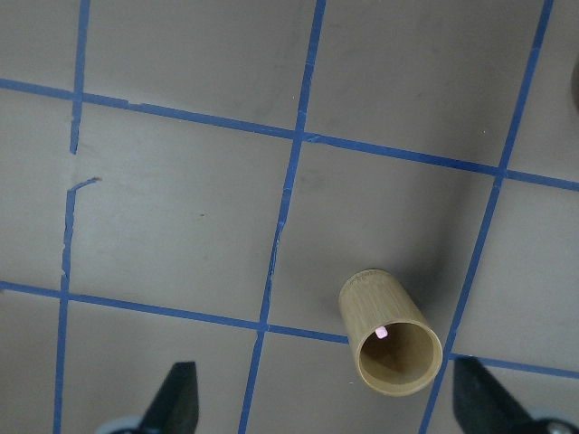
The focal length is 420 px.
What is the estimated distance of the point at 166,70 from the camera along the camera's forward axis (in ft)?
1.49

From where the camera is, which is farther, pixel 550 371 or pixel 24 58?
pixel 550 371

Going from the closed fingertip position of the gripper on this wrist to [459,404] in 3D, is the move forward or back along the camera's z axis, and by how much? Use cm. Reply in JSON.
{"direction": "back", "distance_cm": 1.9}

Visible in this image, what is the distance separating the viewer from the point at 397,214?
0.49m

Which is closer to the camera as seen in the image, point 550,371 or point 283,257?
point 283,257

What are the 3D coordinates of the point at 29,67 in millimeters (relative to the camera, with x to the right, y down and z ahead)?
(-283, -162, 452)

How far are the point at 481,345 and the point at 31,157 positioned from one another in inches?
23.03

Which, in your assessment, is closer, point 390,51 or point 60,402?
point 390,51

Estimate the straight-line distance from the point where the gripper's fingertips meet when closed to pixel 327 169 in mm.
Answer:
339

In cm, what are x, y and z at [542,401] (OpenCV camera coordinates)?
(33.1, 24.4, 55.1)

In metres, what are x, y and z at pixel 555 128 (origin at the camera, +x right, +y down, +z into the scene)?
(0.297, -0.099, 0.470)

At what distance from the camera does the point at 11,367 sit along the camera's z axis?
1.758ft

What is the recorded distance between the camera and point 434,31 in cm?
44.5

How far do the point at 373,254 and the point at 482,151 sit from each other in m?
0.17

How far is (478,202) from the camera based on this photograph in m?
0.49

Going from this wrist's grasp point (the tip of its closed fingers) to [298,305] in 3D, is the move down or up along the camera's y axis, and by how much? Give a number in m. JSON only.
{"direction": "down", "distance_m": 0.051}

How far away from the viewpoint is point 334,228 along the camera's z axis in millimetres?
495

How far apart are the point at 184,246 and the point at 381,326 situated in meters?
0.25

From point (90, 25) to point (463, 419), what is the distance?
1.598ft

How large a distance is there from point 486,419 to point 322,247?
0.38 meters

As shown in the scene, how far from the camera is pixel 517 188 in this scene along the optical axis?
48.5cm

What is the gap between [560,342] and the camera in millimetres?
531

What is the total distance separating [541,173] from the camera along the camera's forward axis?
48.1 cm

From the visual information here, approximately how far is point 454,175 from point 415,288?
14.3cm

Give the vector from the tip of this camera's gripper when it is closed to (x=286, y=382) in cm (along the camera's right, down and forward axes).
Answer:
(-1.8, 15.5, 38.2)
